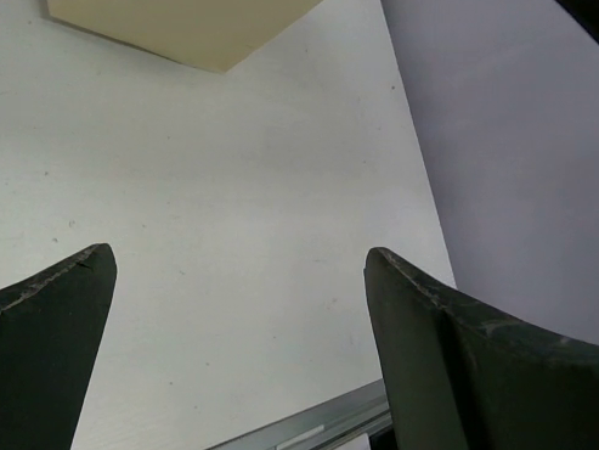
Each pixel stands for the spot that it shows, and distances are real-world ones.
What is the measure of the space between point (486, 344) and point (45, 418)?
9.1 centimetres

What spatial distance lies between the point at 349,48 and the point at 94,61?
46.8cm

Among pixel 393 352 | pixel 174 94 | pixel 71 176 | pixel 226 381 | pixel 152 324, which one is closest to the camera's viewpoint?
pixel 393 352

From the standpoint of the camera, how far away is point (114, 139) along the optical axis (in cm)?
42.1

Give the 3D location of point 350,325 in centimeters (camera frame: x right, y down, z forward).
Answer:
(6.1, 12.3, 60.4)

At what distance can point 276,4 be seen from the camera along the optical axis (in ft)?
1.438

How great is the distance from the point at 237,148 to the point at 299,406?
28.6 centimetres

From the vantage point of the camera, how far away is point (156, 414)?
391 mm

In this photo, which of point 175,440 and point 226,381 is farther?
point 226,381

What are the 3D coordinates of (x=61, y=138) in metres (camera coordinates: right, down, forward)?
(-0.202, -0.073, 0.383)

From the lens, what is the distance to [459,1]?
873 mm

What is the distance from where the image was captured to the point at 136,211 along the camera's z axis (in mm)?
421

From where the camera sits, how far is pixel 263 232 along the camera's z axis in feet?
1.742

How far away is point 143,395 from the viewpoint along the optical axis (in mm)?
387

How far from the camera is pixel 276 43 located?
2.089 ft

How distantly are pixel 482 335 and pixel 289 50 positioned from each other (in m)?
0.630

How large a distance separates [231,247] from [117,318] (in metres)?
0.145

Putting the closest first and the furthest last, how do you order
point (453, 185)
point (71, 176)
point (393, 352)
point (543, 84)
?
point (393, 352) → point (71, 176) → point (543, 84) → point (453, 185)

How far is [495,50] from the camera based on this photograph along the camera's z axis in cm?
83.6

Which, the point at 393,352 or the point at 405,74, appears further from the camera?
the point at 405,74

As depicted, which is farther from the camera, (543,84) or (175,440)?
(543,84)

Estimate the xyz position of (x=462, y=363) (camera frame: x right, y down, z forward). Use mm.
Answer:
(26, 23, 82)

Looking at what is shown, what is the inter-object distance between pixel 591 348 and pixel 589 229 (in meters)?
0.784
